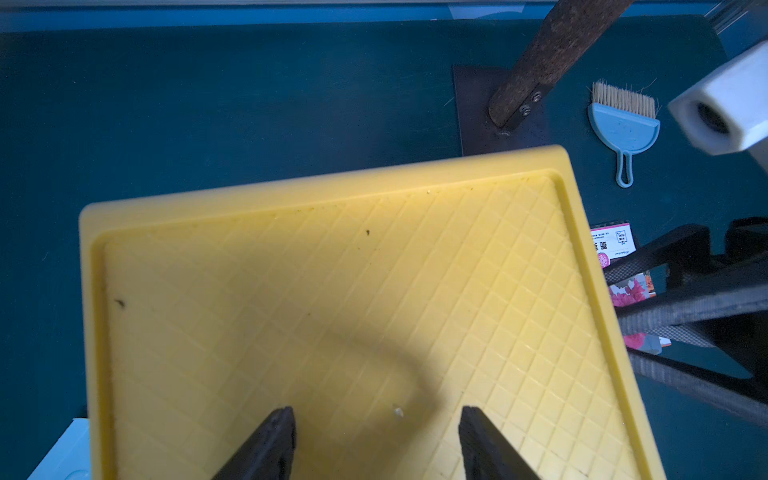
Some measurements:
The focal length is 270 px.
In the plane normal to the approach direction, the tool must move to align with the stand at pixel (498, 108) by 0.16 meters right and 0.08 meters up.
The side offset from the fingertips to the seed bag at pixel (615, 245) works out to 0.33 meters right.
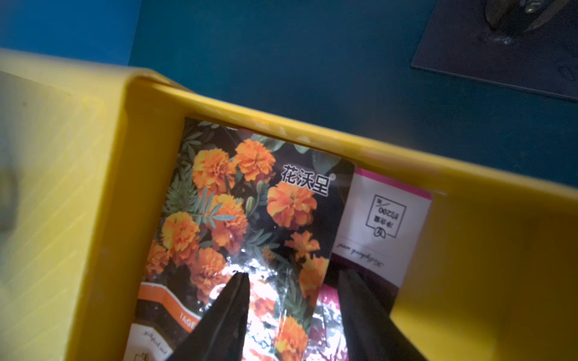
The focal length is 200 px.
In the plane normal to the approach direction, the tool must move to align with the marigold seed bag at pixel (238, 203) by 0.03 meters left and 0.03 meters up.
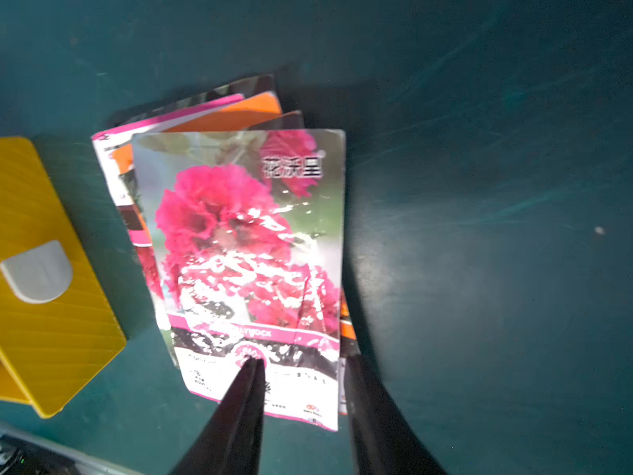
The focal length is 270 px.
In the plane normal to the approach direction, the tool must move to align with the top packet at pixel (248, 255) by 0.03 meters left and 0.01 meters up.
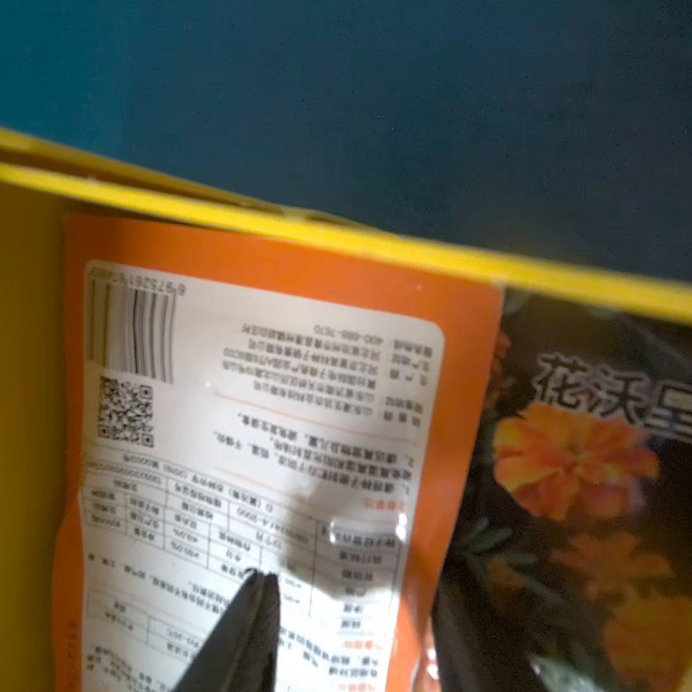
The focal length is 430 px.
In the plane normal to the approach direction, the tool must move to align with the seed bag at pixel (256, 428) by 0.02 meters left and 0.04 meters up.
